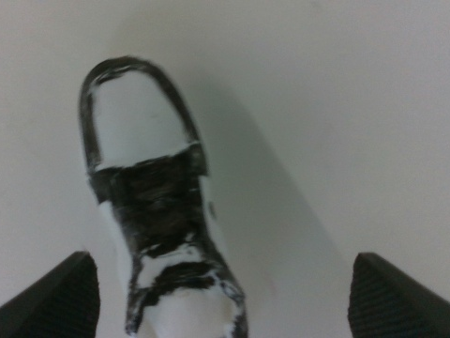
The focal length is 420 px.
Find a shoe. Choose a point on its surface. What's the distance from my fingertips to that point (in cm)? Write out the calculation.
Where the fingertips would meet: pixel (225, 285), depth ≈ 11.9 cm
Shoe: pixel (143, 148), depth ≈ 17.4 cm
Ahead = object depth − fingertip depth = 17.4 − 11.9 = 5.5 cm
Right of the fingertips ≈ -3.0 cm
Down from the fingertips ≈ -4.1 cm
Total distance = √(ahead² + right² + down²) = √(5.5² + (-3.0)² + (-4.1)²) = 7.5 cm
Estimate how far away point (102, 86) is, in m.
0.175
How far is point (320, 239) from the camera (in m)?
0.237
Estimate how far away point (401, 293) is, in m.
0.092
